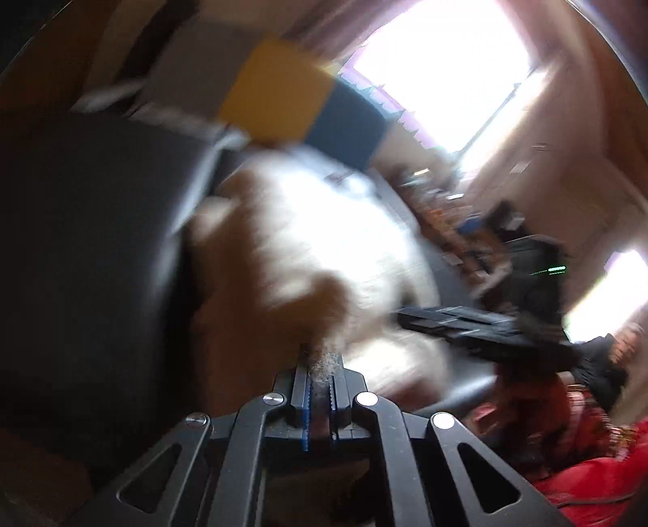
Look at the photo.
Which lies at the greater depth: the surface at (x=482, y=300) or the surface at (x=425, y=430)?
surface at (x=482, y=300)

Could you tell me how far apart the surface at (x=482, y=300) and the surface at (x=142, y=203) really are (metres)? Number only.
2.96

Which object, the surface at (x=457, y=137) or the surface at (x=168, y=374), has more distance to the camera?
surface at (x=457, y=137)

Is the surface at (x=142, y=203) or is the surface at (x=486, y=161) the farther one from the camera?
surface at (x=486, y=161)

